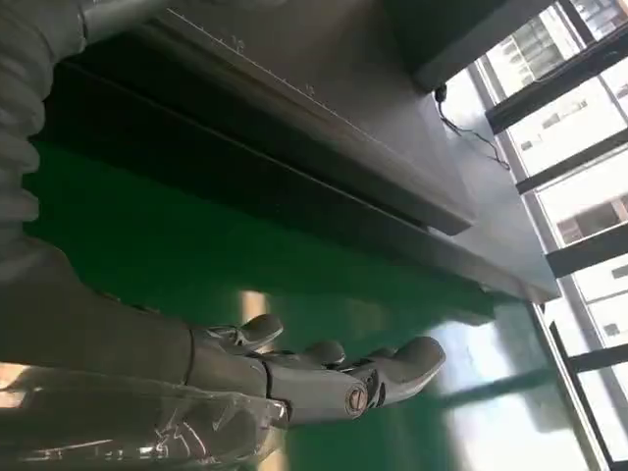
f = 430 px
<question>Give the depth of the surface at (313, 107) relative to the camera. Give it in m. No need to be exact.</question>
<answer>0.24</answer>
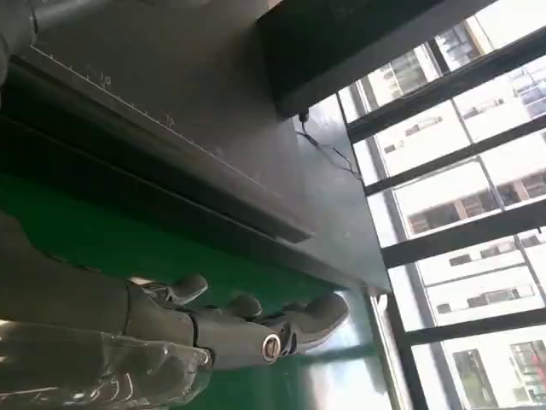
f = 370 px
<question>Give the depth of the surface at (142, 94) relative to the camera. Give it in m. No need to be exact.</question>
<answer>0.22</answer>
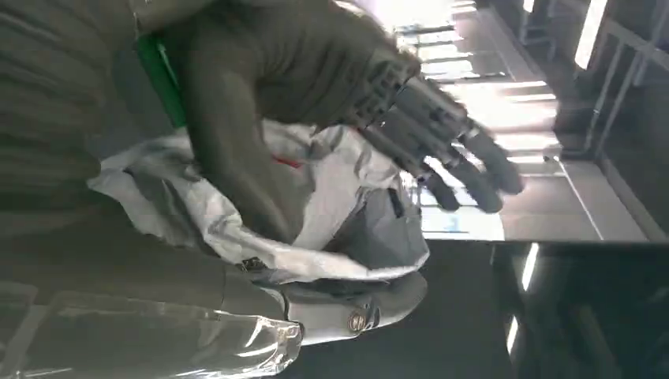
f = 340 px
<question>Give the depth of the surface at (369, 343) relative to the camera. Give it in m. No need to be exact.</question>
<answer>0.25</answer>
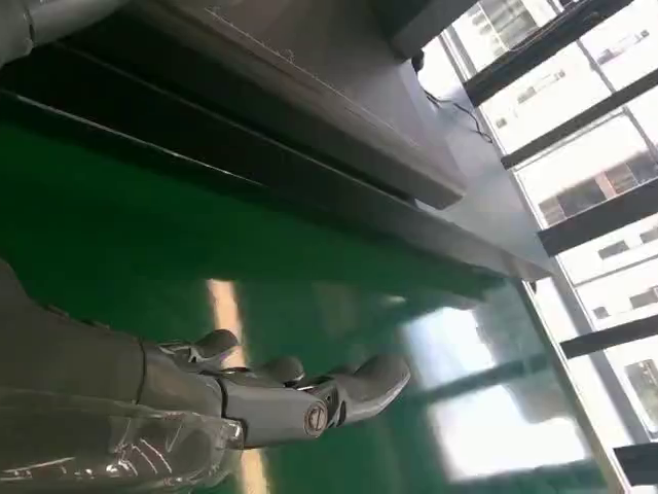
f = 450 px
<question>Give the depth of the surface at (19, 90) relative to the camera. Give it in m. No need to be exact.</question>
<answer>0.18</answer>
